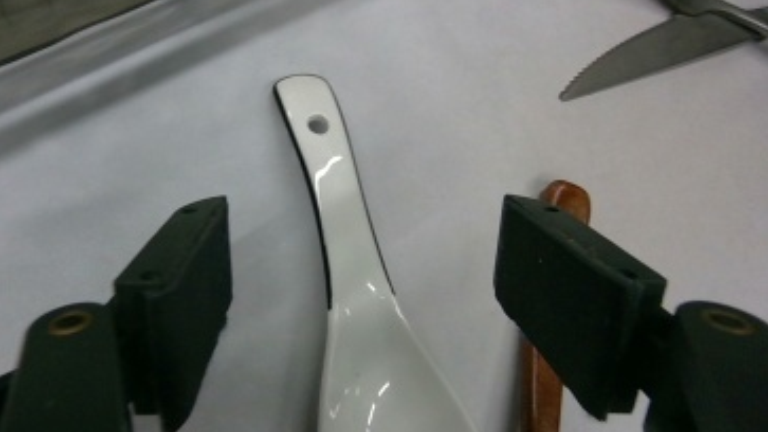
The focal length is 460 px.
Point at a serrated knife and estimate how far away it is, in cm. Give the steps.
Location: (684, 39)
Edges: (649, 30), (662, 70)
Size in pixels = sqrt((662 - 649)^2 + (70 - 30)^2) = 42 px
True size: about 1.7 cm
Distance from the camera = focal length * true size / size in pixels = 460 * 1.7 / 42 = 18.6 cm
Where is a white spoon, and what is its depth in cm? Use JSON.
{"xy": [388, 409], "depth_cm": 12.1}
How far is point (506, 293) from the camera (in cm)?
9.5
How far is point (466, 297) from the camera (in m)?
0.139
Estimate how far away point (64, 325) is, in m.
0.061
